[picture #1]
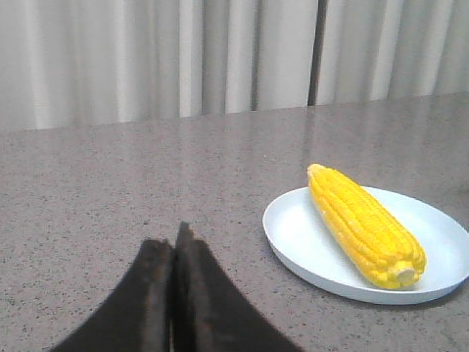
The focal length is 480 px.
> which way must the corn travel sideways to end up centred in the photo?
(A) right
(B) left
(B)
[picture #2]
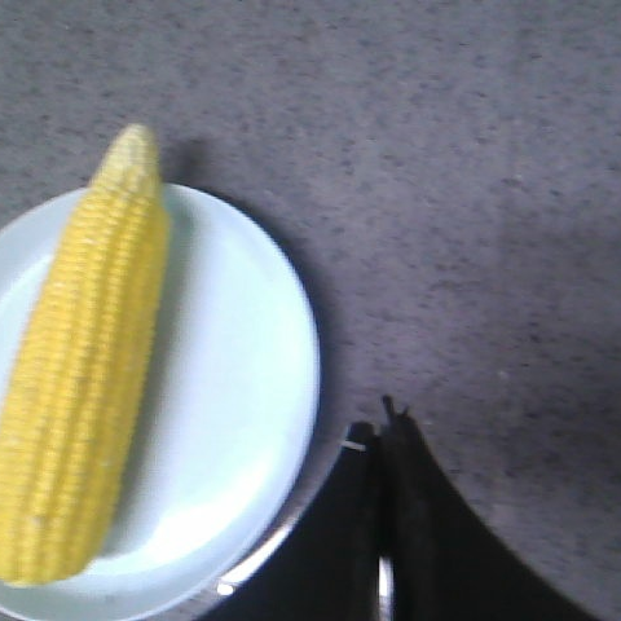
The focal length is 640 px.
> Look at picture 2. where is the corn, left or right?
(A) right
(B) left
(B)
